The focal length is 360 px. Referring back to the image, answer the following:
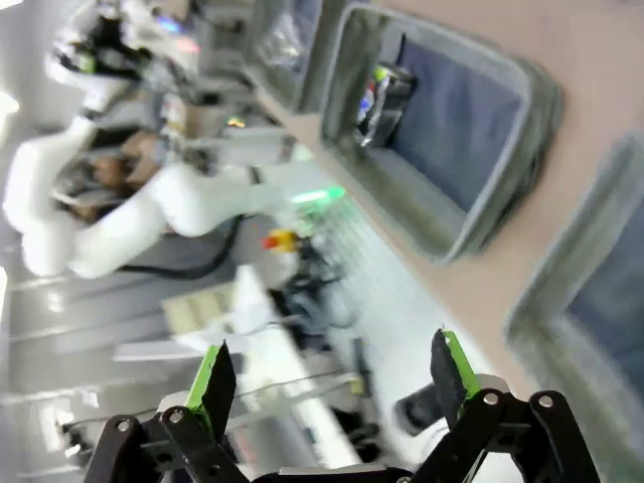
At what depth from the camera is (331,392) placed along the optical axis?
948 mm

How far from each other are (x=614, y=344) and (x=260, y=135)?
2.558m

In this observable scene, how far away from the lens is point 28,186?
22.47 inches

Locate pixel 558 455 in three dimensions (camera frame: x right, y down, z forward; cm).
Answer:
(5.9, 5.1, 6.7)

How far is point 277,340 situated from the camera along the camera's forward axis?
3.495 ft

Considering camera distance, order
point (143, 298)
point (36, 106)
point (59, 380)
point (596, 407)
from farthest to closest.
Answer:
point (36, 106)
point (143, 298)
point (59, 380)
point (596, 407)

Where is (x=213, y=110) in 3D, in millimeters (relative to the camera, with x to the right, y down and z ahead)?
(-705, -935, 2260)

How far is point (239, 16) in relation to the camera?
5.947ft

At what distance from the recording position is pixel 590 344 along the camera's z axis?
0.290 meters

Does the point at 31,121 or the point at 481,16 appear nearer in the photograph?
the point at 481,16

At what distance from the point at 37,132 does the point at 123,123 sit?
1658 millimetres

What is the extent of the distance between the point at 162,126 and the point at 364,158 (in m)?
2.447

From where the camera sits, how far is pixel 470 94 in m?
0.374

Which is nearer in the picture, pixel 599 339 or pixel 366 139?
pixel 599 339

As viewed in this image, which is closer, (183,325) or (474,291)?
(474,291)

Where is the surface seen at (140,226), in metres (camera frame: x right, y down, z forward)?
(-0.392, -0.052, 0.738)

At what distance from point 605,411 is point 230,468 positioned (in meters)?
0.366

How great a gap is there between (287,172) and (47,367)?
10.254 ft

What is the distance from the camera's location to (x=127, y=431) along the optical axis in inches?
3.35

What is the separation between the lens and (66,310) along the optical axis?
304.2 cm

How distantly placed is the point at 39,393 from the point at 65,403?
0.892 feet

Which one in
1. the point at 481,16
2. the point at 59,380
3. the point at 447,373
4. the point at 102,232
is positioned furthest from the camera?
the point at 59,380

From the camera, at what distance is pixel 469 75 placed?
36.8 centimetres
